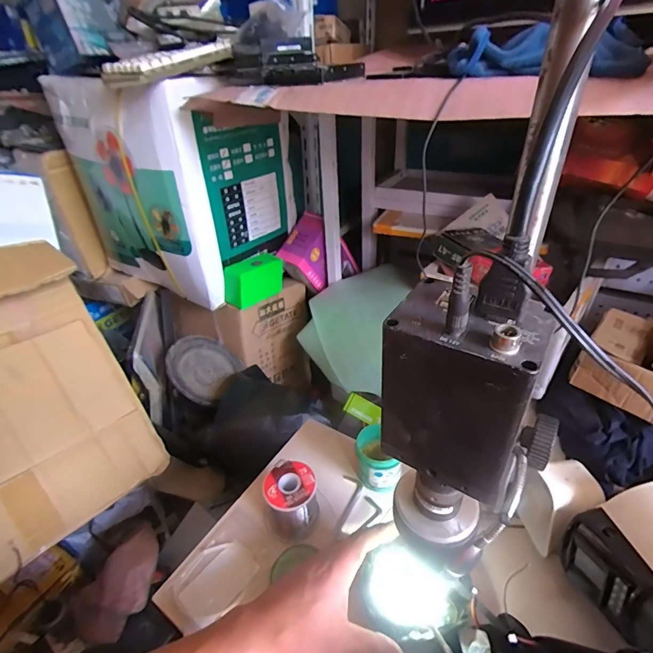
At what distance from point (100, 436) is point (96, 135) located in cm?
62.6

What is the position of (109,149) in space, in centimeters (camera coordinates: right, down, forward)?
(-45.0, -36.7, 79.3)

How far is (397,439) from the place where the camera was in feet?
0.695

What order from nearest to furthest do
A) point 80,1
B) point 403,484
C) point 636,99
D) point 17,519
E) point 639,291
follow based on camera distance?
point 403,484, point 636,99, point 17,519, point 80,1, point 639,291

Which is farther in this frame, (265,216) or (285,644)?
(265,216)

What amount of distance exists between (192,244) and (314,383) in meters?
0.641

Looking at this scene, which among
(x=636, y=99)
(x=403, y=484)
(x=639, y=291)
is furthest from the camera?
(x=639, y=291)

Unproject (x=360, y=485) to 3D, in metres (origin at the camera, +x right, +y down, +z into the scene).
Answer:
(0.045, 0.214, 0.513)

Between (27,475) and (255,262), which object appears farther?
(255,262)

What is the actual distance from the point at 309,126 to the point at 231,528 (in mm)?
962

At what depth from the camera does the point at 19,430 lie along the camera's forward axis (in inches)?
24.69

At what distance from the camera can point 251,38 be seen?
0.617 m

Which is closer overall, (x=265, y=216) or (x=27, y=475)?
(x=27, y=475)

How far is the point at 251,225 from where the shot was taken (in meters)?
0.948

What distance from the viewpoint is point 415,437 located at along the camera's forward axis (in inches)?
7.92

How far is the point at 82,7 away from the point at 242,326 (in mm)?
730

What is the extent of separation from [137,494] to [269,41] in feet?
3.135

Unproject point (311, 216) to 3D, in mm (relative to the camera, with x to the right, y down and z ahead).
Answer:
(-41, -295, 1023)

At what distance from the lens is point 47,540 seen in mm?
595

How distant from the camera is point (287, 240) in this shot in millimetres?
1057

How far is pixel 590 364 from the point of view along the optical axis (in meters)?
0.790

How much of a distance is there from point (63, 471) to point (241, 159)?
702mm

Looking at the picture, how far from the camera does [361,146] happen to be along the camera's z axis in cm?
105.6
